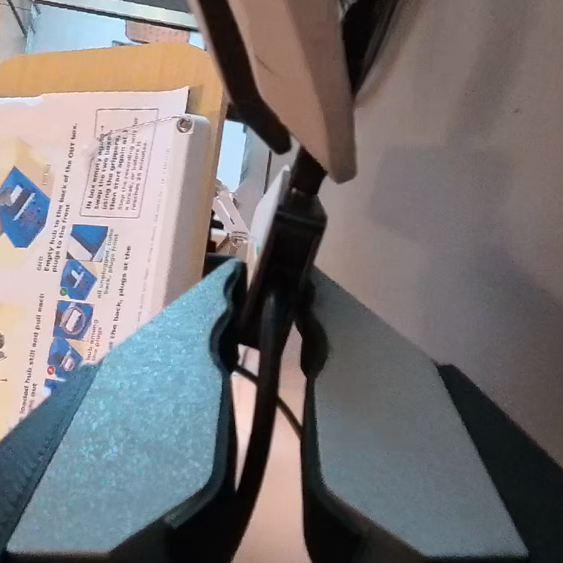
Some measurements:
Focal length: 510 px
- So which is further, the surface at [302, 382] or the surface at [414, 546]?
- The surface at [302, 382] is farther.
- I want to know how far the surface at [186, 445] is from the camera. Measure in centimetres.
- The camera is 7.7 centimeters from the surface at [186, 445].
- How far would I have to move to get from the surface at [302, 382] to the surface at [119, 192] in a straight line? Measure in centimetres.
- Around 19.2 centimeters, point to point.
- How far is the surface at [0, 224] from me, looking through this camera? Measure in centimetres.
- Approximately 40.0 centimeters.
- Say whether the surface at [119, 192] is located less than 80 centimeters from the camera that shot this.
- Yep.
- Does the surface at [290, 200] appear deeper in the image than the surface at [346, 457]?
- Yep.
